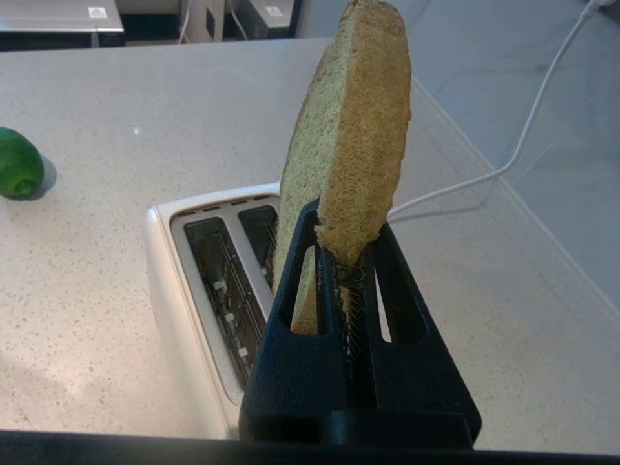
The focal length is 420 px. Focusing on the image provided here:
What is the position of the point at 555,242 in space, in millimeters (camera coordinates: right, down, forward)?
(333, 14, 567)

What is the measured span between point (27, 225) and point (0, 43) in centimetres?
148.8

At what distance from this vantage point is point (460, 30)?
630 millimetres

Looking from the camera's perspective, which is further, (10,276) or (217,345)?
(10,276)

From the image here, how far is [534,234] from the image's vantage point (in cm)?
58.6

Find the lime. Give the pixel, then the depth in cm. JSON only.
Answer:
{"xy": [5, 160], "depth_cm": 42.1}

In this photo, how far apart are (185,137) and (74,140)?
140mm

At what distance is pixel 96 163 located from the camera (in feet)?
1.679

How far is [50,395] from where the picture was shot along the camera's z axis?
355mm

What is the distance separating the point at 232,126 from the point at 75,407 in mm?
411

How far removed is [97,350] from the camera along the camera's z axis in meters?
0.386

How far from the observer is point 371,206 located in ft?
0.303

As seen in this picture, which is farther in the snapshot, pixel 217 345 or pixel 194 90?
pixel 194 90

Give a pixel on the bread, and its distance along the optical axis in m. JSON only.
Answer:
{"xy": [346, 135], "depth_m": 0.088}

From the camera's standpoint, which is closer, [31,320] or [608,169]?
[31,320]

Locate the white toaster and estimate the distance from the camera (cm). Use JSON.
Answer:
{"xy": [188, 270], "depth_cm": 28.1}

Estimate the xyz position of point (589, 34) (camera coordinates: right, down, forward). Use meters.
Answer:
(0.318, -0.225, 0.474)

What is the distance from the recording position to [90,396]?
36.3 cm

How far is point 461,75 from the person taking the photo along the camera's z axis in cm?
64.8

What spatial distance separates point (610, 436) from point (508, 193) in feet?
1.065
